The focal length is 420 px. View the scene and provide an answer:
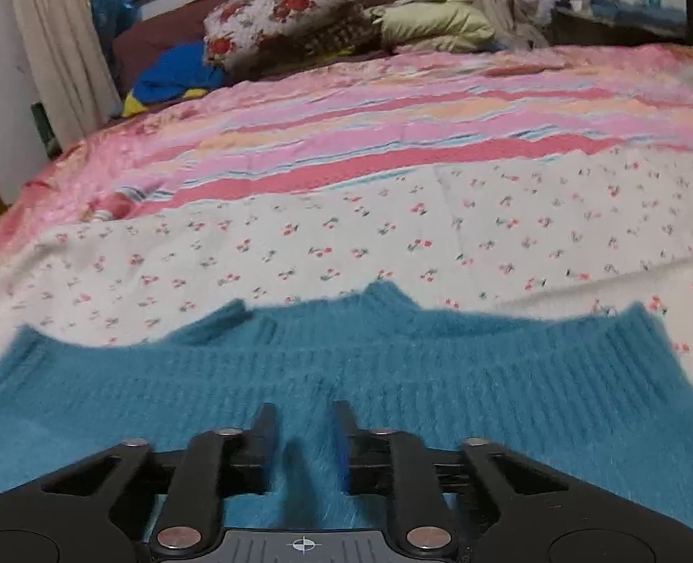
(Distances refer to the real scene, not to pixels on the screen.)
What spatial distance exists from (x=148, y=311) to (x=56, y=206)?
0.473 m

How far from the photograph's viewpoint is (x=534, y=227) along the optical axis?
1.029ft

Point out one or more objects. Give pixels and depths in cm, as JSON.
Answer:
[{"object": "cluttered side table", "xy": [607, 8], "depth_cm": 92.7}, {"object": "cherry-print bedspread", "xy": [419, 235], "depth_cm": 32.9}, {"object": "teal knitted sweater", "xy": [419, 389], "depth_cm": 17.6}]

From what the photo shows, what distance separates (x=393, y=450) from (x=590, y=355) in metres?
0.139

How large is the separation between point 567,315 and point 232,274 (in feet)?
0.826

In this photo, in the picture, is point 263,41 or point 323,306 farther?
point 263,41

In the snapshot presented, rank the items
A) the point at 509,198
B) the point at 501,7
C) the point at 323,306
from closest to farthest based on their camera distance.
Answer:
the point at 323,306
the point at 509,198
the point at 501,7

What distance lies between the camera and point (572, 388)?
165 mm

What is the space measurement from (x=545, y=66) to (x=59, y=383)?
2.776ft

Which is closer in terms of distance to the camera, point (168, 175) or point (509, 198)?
point (509, 198)

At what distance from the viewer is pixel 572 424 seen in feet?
0.499

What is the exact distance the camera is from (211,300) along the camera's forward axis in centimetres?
31.5

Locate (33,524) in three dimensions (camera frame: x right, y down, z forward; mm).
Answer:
(-47, 37, 44)

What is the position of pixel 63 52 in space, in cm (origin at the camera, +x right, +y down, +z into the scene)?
(-130.8, -113.6, 148.5)

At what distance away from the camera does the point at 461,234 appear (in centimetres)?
32.1

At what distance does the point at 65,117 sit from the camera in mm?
1637

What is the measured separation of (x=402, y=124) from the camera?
20.45 inches

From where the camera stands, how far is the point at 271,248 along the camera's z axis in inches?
13.75
